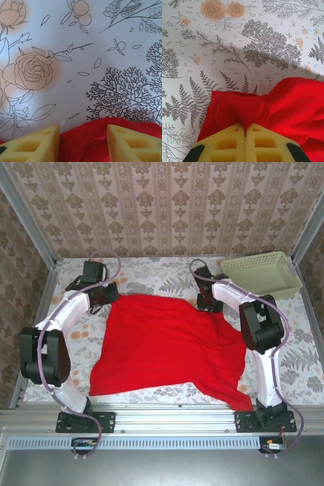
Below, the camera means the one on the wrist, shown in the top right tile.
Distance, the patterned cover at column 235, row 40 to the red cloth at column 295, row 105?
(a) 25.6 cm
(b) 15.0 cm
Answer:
(b) 15.0 cm
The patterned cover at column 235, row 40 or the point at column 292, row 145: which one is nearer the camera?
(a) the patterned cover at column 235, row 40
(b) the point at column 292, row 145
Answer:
(b) the point at column 292, row 145
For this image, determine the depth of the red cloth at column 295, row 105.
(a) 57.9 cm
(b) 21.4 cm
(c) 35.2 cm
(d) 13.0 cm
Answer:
(b) 21.4 cm
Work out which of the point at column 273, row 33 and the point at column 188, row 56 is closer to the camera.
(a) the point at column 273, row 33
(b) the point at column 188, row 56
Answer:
(b) the point at column 188, row 56
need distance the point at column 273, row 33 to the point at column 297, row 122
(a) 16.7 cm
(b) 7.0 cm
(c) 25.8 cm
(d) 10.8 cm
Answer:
(a) 16.7 cm
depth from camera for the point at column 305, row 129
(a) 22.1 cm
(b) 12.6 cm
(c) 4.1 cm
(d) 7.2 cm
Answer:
(a) 22.1 cm
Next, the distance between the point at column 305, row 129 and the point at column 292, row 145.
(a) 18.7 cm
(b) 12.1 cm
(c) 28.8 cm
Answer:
(a) 18.7 cm
